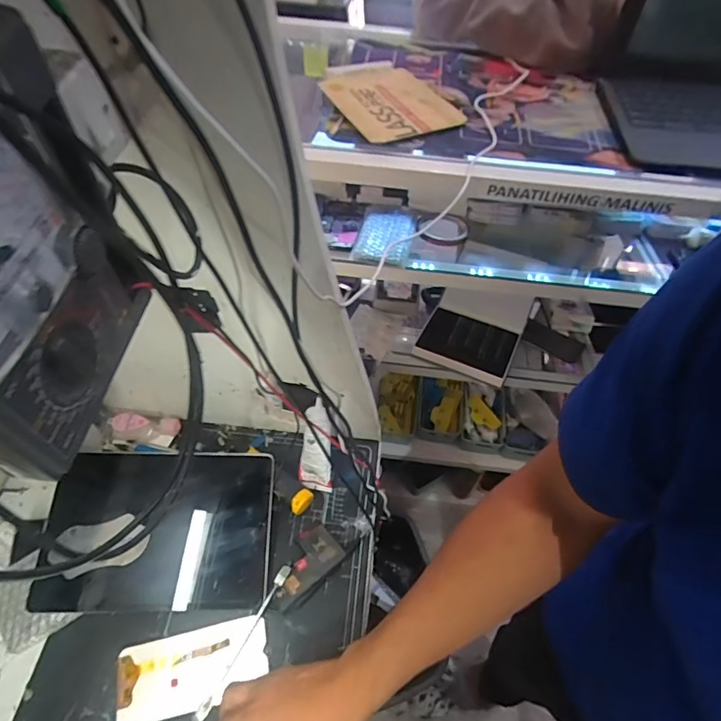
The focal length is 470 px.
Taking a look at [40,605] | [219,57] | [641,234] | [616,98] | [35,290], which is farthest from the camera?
[641,234]

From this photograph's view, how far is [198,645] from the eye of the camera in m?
0.50

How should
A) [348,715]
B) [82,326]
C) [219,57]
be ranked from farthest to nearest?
[348,715]
[219,57]
[82,326]

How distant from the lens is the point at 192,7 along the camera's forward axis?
0.838ft

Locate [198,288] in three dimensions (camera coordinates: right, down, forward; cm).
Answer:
(-15.2, -6.7, 43.6)

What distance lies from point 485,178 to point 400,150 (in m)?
0.11

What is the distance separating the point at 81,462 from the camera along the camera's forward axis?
0.62 metres

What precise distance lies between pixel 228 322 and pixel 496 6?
2.320 ft

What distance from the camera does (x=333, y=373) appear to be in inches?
20.81

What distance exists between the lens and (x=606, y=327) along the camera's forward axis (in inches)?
39.47

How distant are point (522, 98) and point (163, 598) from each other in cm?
80.1

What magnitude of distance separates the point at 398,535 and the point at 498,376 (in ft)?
1.29

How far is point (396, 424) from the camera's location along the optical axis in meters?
1.16

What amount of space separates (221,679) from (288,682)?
0.397ft

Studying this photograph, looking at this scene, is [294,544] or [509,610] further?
[294,544]

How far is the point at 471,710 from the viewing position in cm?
106.0

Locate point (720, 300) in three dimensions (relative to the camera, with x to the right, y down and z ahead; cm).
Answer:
(15.3, -2.6, 19.9)

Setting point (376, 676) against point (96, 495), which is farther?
point (96, 495)

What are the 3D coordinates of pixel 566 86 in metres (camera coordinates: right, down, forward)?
(0.304, -0.406, 0.690)

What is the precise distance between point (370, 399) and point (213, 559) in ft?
0.84

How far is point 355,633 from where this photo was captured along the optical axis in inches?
20.58

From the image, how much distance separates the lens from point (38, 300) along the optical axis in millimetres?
187

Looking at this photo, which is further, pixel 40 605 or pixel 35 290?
pixel 40 605
